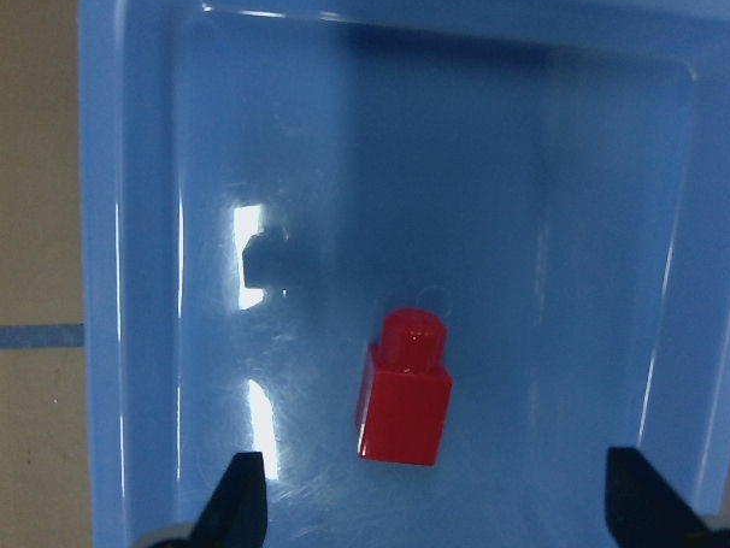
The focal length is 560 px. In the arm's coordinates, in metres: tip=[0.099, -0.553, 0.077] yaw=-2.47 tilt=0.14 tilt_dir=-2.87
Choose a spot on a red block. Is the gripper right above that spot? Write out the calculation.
Red block: at (407, 384)
Spot straight below the gripper: (402, 384)
Gap right in the picture ≈ 0.002 m
Gap up in the picture ≈ 0.000 m
Picture right, in the arm's axes = (cos(yaw), sin(yaw)) = (cos(-2.47), sin(-2.47)) = (-0.783, -0.622)
Picture up, in the arm's axes = (-sin(yaw), cos(yaw)) = (0.622, -0.783)
Move = gap right × picture right + gap up × picture up = 0.002 × (-0.783, -0.622) + 0.000 × (0.622, -0.783) = (-0.002, -0.001) m
New position = tip + move = (0.099, -0.553) + (-0.002, -0.001) = (0.097, -0.554) m
Distance to move = √((-0.002)² + (-0.001)²) = 0.002 m
Lined up (within 0.02 m)? 0.002 < 0.02, so yes
